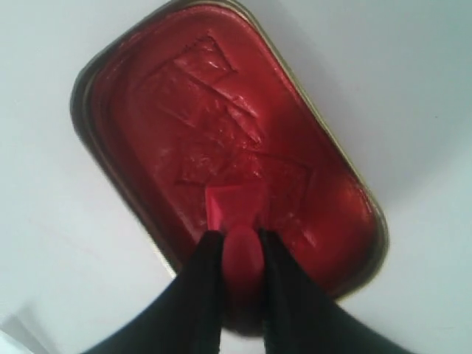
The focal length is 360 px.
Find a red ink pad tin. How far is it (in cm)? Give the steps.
Position in the image: (190, 106)
Edge pixels: (146, 226), (314, 109)
Apparent size = sqrt((314 - 146)^2 + (226 - 109)^2) = 205 px
Actual size ≈ 9.3 cm
Distance = focal length * actual size / apparent size = 360 * 9.3 / 205 = 16.3 cm
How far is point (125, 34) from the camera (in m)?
0.164
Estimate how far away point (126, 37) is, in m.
0.164
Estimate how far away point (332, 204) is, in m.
0.165
